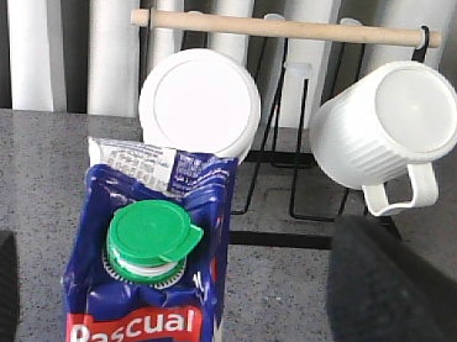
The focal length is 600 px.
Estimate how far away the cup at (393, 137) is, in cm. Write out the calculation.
Real span ≈ 9.7 cm
Edge pixels: (357, 83), (435, 200)
Apparent span = √((435 − 357)² + (200 − 83)²) = 141 px
Distance = focal length × real span / apparent span = 600 × 9.7 / 141 = 41.3 cm
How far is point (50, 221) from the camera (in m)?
0.509
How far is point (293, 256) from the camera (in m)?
0.496
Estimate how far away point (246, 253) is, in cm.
49.4
